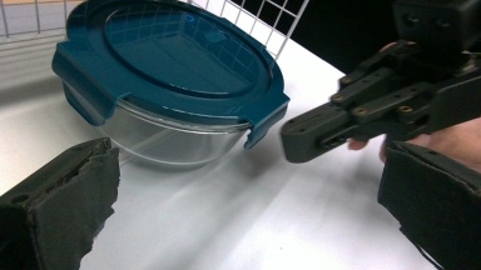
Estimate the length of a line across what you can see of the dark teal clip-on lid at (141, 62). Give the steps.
Actual size ≈ 15.3 cm
Opposite edges: (56, 50), (283, 83)
Apparent size = √((283 − 56)² + (83 − 50)²) = 229 px
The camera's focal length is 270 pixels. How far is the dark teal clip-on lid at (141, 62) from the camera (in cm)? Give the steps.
Distance = focal length × actual size / apparent size = 270 × 15.3 / 229 = 18.0 cm
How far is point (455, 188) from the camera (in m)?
0.066
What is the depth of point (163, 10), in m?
0.219
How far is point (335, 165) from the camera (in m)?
0.294
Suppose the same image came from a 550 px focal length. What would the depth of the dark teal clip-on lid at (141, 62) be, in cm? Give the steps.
Distance = focal length × actual size / apparent size = 550 × 15.3 / 229 = 36.7 cm
